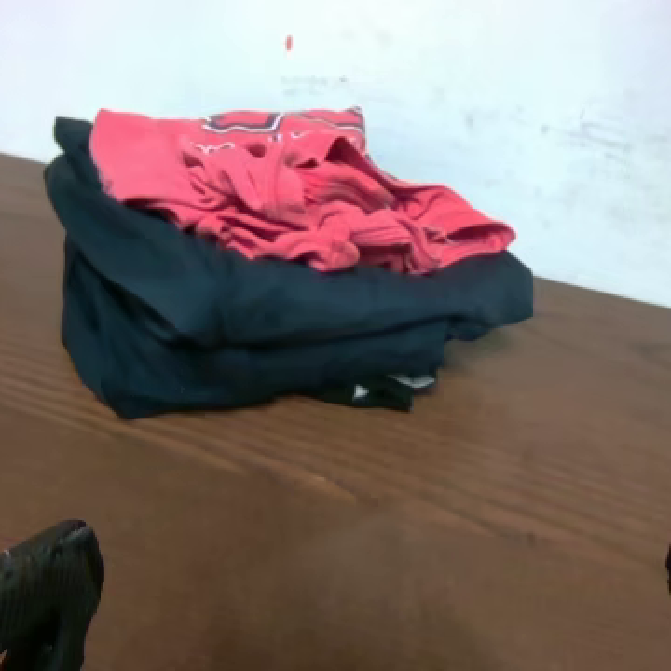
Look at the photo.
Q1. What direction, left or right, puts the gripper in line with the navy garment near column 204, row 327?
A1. Left

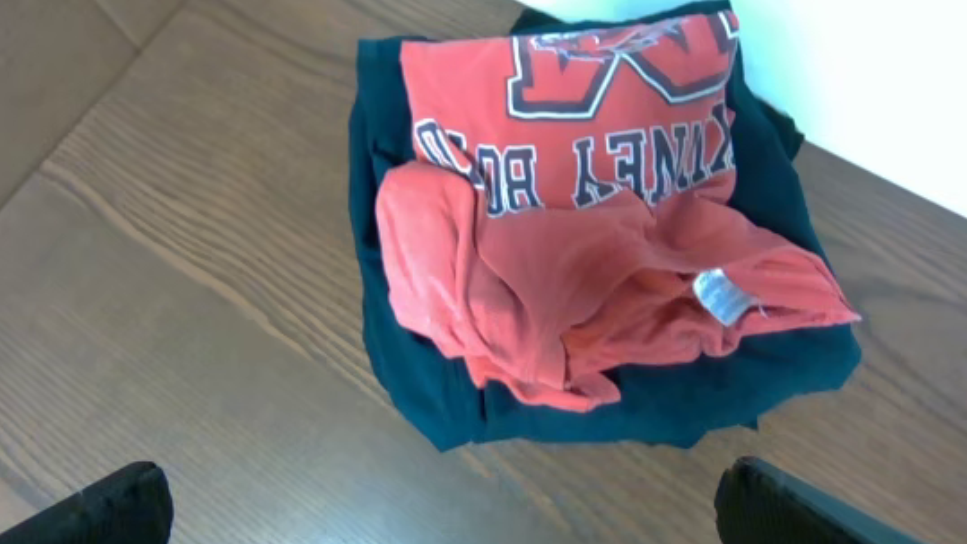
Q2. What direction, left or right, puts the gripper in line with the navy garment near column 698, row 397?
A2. Right

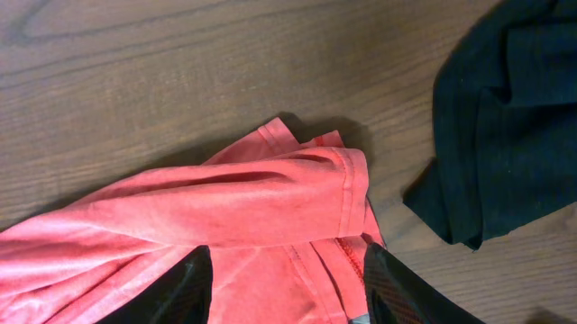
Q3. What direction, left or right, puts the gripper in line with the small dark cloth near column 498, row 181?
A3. Right

